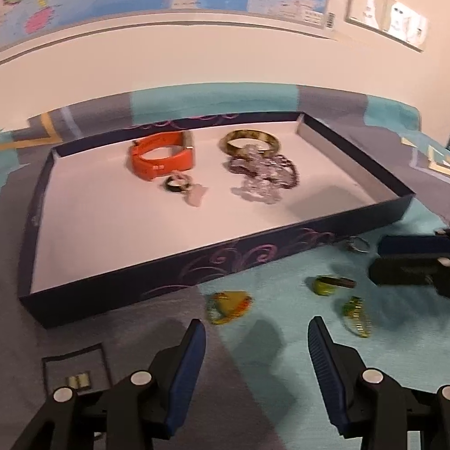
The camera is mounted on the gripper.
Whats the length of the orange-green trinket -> Roughly 2.7 centimetres.
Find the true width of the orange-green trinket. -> Roughly 1.6 centimetres.
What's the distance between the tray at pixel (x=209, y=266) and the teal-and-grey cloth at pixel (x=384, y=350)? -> Roughly 11.4 centimetres.
